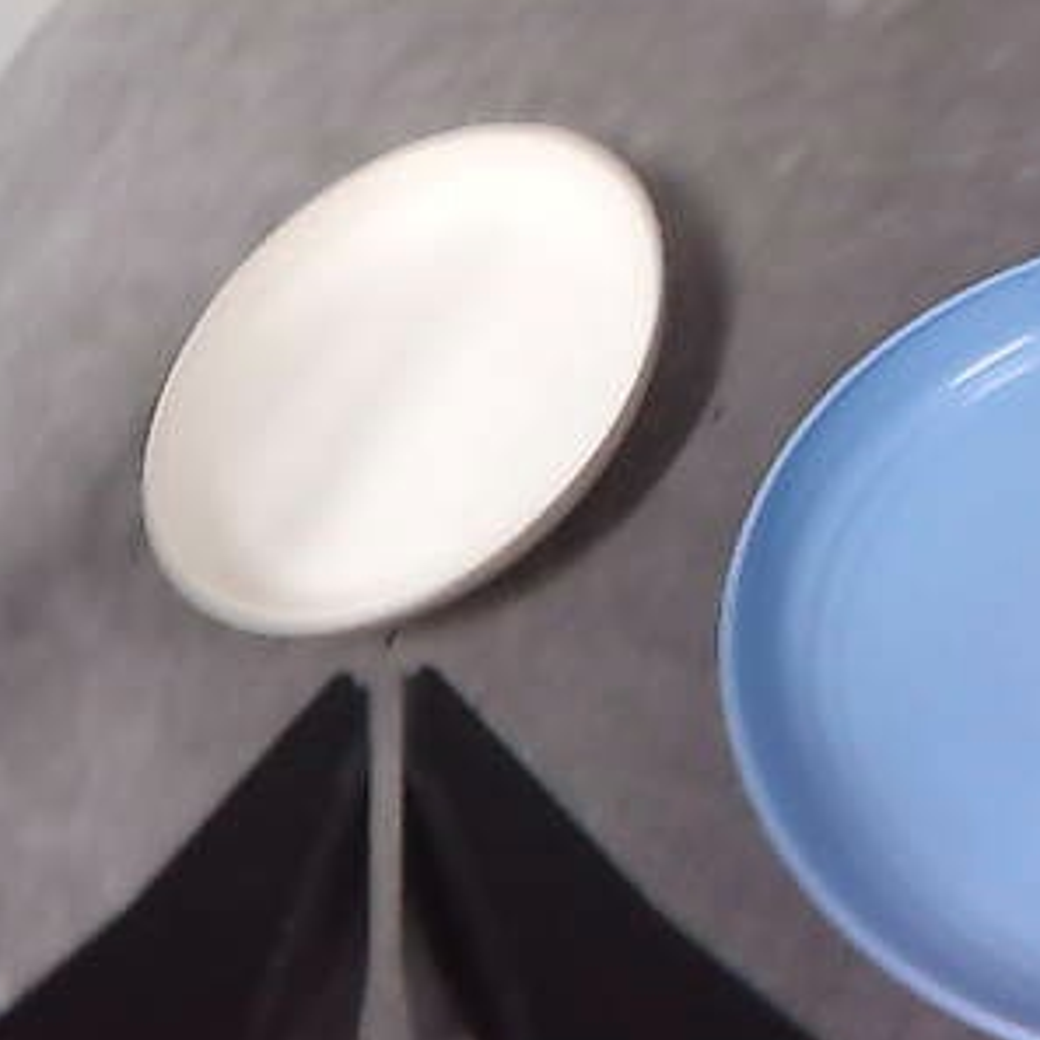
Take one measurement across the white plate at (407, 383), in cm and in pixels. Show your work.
Real size: about 19.8 cm
Opposite edges: (192, 598), (625, 165)
Apparent size = sqrt((625 - 192)^2 + (598 - 165)^2) = 612 px
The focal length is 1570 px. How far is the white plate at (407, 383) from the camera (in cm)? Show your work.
Depth = focal length * real size / apparent size = 1570 * 19.8 / 612 = 50.8 cm
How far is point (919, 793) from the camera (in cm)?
35.7
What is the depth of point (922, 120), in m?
0.48
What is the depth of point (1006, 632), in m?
0.37
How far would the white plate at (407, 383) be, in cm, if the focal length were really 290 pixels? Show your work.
Depth = focal length * real size / apparent size = 290 * 19.8 / 612 = 9.4 cm
